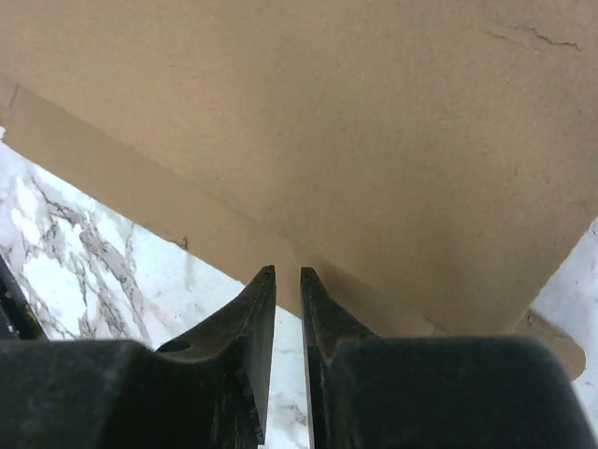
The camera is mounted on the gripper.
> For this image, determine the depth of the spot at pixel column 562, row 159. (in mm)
Around 80 millimetres.
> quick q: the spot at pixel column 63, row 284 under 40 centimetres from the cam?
yes
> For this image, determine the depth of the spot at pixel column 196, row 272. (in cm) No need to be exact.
The camera is 20 centimetres from the spot at pixel column 196, row 272.
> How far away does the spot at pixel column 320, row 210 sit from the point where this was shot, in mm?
It's roughly 100 millimetres from the lens.
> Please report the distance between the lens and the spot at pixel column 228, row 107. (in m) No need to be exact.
Around 0.10 metres.
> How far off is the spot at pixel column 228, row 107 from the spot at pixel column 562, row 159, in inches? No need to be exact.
Straight line: 3 inches.
